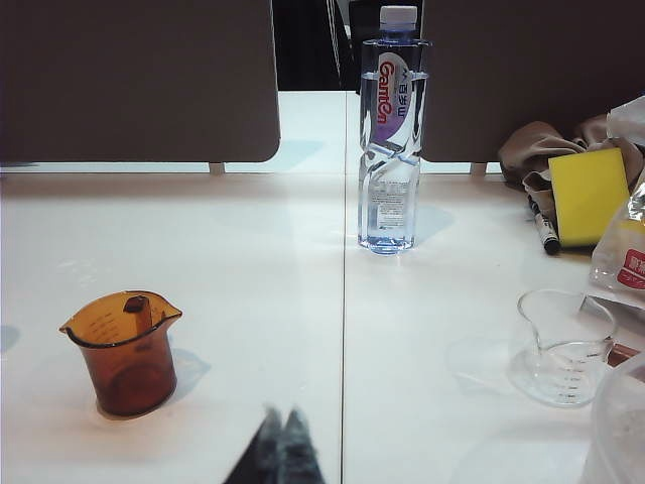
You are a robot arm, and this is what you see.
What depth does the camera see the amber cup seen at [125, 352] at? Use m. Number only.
0.27
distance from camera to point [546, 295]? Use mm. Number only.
410
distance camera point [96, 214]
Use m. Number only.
0.59
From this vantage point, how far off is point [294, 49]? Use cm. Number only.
259
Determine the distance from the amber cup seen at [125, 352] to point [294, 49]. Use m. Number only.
2.58
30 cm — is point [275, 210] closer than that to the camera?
Nope
